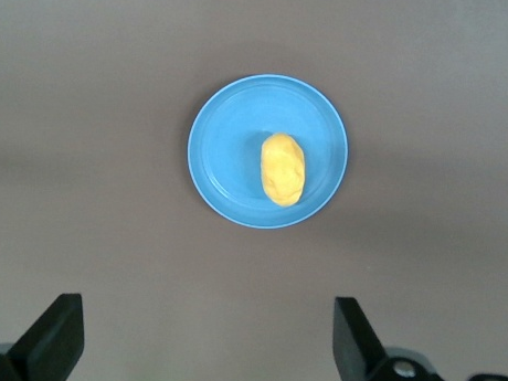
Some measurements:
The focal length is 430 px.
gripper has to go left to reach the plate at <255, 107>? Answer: nope
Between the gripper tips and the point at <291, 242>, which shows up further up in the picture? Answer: The point at <291, 242> is further up in the picture.
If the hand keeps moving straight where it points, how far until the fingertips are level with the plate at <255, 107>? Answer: Roughly 37.5 cm ahead of the tips.
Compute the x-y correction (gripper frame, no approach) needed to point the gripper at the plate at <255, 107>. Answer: Move 3.3 cm to the right and 7.0 cm up.
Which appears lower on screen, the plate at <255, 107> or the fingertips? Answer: The fingertips are lower in the photo.
